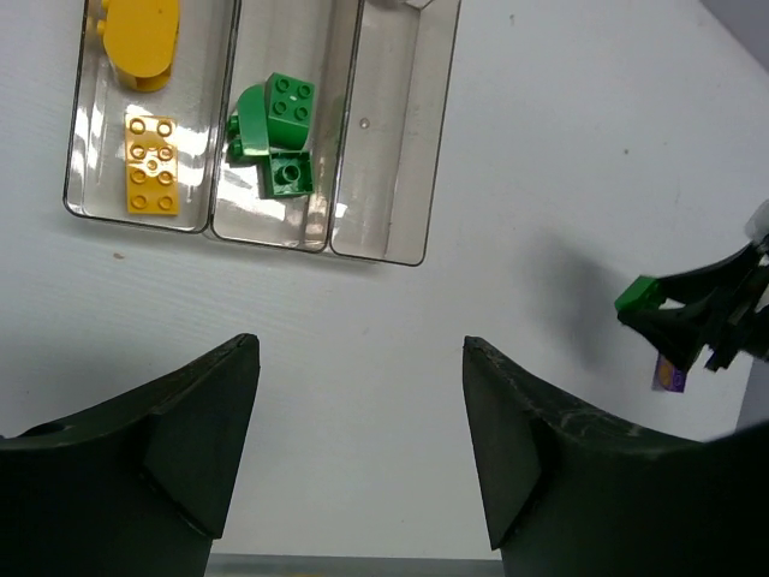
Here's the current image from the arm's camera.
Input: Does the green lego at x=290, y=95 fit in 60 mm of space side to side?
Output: yes
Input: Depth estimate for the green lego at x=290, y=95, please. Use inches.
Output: 13 in
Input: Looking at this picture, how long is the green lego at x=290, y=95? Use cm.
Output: 5 cm
